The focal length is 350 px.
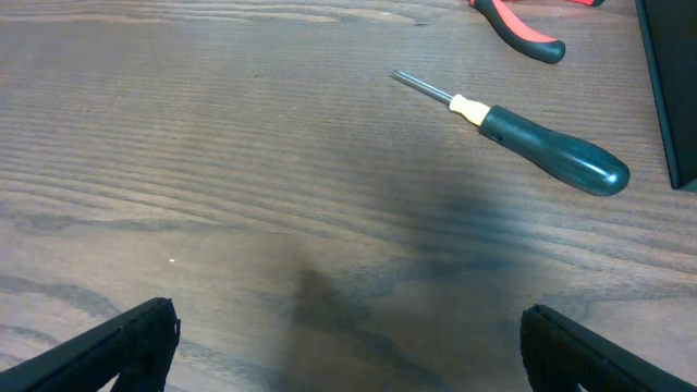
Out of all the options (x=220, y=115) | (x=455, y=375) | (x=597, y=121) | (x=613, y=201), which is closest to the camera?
(x=455, y=375)

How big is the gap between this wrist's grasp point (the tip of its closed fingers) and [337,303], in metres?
0.085

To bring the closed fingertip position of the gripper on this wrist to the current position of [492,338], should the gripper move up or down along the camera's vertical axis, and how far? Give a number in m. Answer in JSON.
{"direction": "down", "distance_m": 0.031}

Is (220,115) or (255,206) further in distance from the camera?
(220,115)

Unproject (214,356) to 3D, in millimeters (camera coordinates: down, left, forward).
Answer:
(79, 68, 173)

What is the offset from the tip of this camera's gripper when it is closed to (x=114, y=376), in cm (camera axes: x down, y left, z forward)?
(0.3, 4.8, -2.3)

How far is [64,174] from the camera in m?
0.242

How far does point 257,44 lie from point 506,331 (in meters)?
0.261

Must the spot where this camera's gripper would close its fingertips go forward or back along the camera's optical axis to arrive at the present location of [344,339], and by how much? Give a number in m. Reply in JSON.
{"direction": "forward", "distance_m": 0.074}

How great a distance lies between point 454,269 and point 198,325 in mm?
134

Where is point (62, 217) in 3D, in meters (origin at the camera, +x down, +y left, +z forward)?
(0.013, 0.186, 0.225)

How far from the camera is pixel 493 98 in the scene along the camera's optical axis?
22.3cm

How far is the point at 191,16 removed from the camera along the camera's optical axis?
0.309 meters

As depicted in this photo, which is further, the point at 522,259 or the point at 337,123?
the point at 337,123

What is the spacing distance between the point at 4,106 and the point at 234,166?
0.222 metres

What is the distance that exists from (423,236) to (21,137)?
306mm

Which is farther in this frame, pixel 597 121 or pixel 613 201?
pixel 597 121

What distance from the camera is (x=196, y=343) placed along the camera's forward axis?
0.177 meters

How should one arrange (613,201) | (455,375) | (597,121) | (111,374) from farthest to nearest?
(597,121) > (613,201) > (455,375) > (111,374)

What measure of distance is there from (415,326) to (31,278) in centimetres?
22.4

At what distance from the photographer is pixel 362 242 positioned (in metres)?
0.191

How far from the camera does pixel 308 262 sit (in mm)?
189

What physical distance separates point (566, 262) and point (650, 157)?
0.082 metres

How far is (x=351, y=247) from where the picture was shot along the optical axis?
0.190 meters

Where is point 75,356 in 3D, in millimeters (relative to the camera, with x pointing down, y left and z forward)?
(29, 49, 62)

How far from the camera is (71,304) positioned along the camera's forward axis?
0.196 meters

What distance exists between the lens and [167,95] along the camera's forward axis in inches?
10.45
